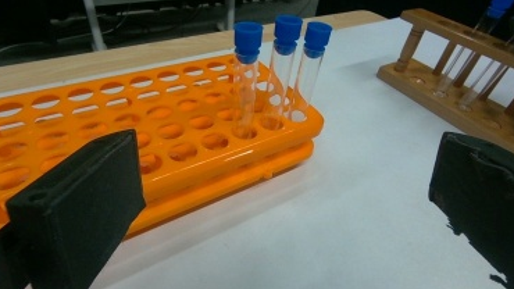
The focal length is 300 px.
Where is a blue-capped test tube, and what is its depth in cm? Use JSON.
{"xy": [317, 36], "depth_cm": 18.8}
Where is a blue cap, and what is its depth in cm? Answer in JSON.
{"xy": [247, 29], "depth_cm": 16.3}
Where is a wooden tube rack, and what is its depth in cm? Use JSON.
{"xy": [495, 122], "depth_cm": 31.1}
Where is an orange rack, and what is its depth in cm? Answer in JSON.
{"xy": [170, 100], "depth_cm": 22.9}
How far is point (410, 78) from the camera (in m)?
0.368
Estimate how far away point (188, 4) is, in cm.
213.0
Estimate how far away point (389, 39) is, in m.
0.494
